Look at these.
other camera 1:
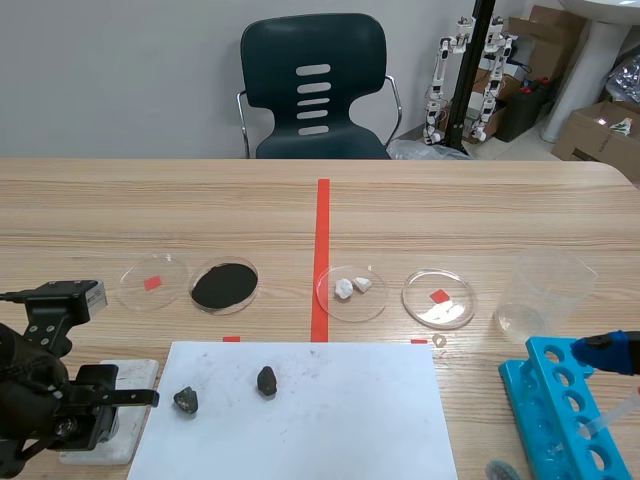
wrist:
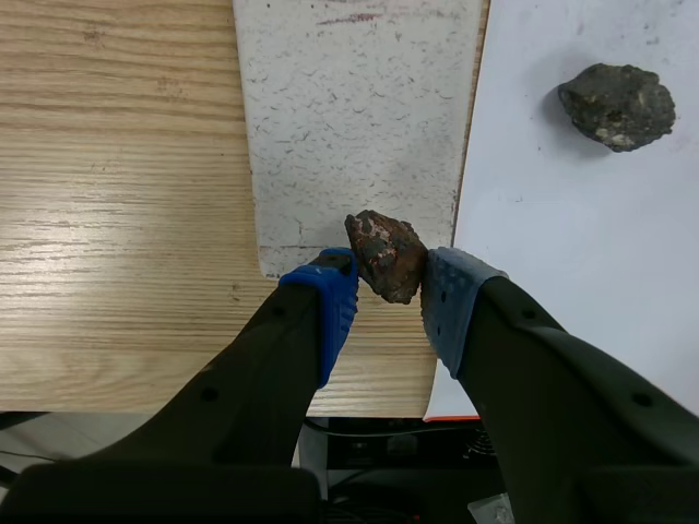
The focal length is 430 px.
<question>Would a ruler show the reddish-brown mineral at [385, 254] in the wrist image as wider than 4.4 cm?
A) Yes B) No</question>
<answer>B)</answer>
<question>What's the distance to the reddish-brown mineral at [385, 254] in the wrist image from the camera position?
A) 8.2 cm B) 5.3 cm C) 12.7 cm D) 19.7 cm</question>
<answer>C)</answer>
